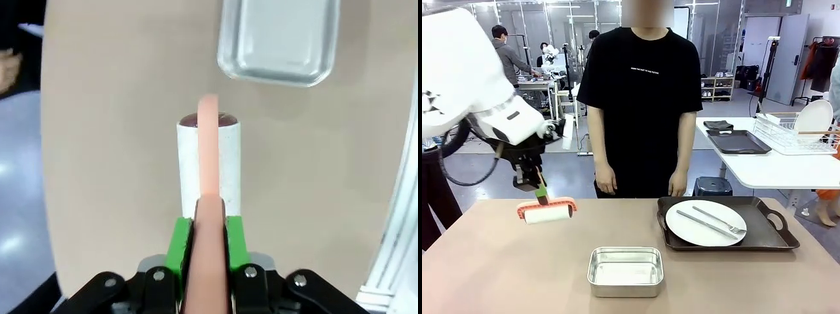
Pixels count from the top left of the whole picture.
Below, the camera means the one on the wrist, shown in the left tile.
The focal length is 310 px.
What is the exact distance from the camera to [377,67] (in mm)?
336

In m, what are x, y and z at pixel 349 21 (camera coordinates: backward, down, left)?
(-0.333, -0.169, -0.175)

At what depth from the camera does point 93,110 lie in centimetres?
47.6

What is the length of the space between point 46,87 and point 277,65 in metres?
0.401

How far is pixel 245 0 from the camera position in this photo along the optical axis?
0.361 meters

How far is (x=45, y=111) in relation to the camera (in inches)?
20.16

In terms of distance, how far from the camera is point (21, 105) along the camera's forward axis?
158.9 cm

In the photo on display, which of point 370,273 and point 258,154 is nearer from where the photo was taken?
point 258,154

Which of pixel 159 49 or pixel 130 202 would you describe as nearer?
pixel 159 49

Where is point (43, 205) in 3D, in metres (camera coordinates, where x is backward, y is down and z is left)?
(-1.703, 0.298, 1.011)

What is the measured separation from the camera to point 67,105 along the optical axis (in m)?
0.492

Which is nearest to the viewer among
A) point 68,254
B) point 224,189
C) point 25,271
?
point 224,189

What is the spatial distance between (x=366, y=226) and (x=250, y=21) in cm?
31.6

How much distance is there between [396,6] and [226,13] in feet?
0.721

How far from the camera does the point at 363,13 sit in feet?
1.066

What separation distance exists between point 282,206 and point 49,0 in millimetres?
527

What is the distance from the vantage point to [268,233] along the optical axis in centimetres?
43.2
